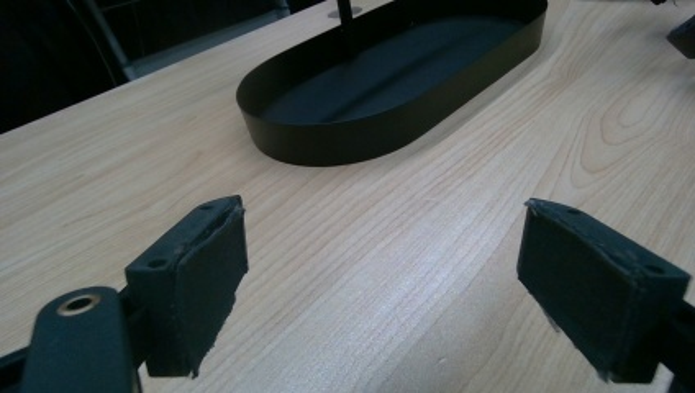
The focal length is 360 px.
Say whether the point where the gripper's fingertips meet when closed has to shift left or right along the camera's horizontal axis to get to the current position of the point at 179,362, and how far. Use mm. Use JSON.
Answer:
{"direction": "left", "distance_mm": 42}

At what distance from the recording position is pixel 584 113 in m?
0.224

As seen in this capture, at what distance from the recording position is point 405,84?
11.46 inches

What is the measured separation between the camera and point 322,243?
0.592 ft

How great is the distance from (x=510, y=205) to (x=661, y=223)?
0.061 m

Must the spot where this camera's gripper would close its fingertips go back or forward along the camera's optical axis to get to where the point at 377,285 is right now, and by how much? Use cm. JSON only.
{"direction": "forward", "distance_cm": 4.3}

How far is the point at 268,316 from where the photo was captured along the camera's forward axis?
0.154 m

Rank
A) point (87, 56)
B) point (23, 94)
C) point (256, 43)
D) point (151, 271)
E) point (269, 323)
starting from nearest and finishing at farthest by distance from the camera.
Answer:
point (151, 271) < point (269, 323) < point (256, 43) < point (23, 94) < point (87, 56)

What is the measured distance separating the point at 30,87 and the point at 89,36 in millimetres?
316

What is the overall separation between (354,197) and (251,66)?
260mm

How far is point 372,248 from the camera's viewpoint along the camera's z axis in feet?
0.566

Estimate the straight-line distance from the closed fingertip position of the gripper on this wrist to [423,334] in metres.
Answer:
0.055

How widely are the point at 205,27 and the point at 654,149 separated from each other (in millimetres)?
1574

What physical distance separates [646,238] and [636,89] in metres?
0.138

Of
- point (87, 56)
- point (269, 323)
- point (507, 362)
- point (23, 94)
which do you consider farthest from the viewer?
point (87, 56)

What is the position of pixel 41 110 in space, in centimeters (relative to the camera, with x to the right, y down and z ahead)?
(-101.5, -28.7, 117.1)

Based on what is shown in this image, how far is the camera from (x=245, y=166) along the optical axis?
9.60 inches

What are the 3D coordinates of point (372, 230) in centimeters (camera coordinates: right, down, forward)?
(1.3, 1.7, 18.2)

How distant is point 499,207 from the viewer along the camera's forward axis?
0.178 meters

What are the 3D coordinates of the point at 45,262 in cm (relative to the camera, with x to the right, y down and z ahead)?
(-17.5, 3.8, 20.4)

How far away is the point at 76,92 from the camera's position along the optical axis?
1.293 m

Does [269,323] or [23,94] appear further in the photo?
[23,94]

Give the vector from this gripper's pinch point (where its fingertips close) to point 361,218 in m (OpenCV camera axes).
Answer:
(-0.002, 0.004, 0.075)

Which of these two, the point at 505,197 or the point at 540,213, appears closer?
the point at 540,213

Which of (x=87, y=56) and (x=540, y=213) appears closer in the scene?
(x=540, y=213)

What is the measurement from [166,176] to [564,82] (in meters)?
0.294

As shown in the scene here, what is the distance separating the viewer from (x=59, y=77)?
4.056 ft
